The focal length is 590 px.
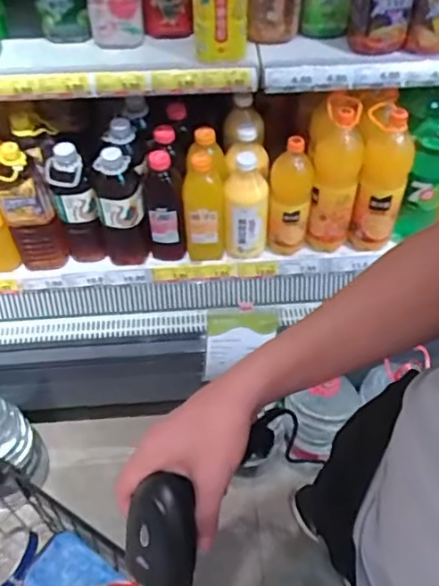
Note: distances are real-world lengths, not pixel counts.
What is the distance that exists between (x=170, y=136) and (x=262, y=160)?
21.3cm

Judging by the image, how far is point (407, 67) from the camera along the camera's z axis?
1.09 m

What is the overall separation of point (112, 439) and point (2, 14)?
1042mm

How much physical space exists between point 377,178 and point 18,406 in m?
0.98

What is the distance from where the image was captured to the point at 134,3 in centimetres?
111.2

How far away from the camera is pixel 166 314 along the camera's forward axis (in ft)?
4.45

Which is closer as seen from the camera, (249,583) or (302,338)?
(302,338)

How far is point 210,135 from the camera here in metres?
1.25

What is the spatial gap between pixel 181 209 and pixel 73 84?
326mm

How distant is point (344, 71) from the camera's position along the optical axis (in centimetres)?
110.5

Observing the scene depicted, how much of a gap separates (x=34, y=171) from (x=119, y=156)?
0.599 ft

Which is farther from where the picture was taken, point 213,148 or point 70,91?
point 213,148

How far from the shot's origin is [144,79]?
1.11 meters

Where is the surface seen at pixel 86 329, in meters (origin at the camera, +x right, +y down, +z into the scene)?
(-0.305, 0.083, 1.367)

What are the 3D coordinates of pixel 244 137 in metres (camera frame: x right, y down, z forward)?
(0.055, -0.334, 1.253)

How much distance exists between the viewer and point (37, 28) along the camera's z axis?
1150 millimetres

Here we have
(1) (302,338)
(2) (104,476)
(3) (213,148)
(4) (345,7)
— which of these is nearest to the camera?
(1) (302,338)

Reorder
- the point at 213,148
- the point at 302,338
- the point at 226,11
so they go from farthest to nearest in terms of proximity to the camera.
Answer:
the point at 213,148, the point at 226,11, the point at 302,338

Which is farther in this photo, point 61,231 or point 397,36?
point 61,231

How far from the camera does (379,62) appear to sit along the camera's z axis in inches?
43.53

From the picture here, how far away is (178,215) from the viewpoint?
1.26 m

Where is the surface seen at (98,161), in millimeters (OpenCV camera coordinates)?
(-241, -262, 1171)

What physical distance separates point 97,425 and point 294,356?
124.3 cm
